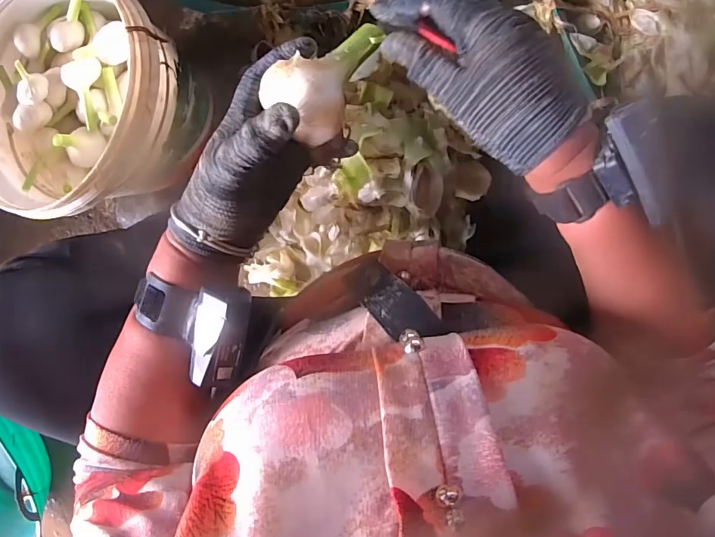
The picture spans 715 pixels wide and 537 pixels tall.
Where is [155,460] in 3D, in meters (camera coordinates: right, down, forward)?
(-0.137, 0.138, 0.286)

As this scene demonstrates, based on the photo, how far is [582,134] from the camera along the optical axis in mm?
246

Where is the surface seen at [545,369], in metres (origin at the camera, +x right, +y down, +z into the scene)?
(0.097, 0.053, 0.222)

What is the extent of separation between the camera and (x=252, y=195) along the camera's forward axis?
29.9cm

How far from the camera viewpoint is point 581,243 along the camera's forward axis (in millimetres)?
276

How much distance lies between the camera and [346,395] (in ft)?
0.730

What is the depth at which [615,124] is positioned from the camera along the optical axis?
21.5 centimetres

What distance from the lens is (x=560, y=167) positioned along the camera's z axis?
0.249 meters

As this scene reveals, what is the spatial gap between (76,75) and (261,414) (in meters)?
0.466

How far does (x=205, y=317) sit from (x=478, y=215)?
45.4cm

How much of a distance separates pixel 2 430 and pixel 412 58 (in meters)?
0.977

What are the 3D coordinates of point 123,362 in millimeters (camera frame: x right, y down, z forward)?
(-164, 70, 297)

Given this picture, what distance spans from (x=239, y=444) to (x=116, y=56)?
479 mm

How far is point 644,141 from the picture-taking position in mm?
211

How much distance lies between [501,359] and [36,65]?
0.617 metres

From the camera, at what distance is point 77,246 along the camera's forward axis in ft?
1.251

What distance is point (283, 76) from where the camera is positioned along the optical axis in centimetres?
26.8
